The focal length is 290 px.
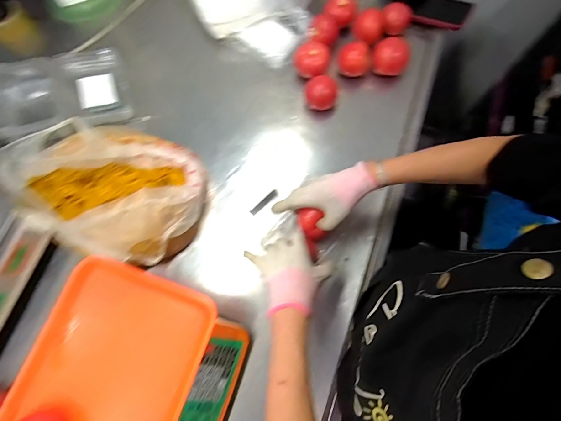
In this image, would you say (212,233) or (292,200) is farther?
(212,233)

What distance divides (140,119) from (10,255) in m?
0.352

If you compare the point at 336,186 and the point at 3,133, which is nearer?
the point at 336,186

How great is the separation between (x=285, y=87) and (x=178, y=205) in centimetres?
35.6

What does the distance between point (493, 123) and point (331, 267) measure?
763mm

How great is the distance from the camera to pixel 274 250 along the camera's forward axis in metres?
0.478

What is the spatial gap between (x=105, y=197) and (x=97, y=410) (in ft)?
1.117

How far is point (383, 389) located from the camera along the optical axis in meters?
0.314

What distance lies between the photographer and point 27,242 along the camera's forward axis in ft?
1.709

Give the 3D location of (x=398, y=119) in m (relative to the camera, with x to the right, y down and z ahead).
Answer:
(0.251, -0.193, 0.625)

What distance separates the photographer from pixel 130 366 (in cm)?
44.7

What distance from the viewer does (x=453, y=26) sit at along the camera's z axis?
64.5 cm

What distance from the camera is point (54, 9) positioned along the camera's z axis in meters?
0.731

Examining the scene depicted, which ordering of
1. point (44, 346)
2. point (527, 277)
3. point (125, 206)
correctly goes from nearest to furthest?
1. point (527, 277)
2. point (44, 346)
3. point (125, 206)

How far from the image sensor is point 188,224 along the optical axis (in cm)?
53.6

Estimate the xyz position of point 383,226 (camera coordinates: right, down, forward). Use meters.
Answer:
(0.192, 0.030, 0.545)

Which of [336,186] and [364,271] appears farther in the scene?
[364,271]

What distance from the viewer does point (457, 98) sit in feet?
3.378

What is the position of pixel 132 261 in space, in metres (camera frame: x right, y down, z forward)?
(-0.261, 0.089, 0.515)

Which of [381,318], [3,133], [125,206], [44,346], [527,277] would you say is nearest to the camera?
[527,277]

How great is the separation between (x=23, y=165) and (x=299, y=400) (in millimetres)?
582

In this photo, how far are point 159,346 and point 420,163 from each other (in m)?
0.489

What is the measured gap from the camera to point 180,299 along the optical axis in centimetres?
43.9
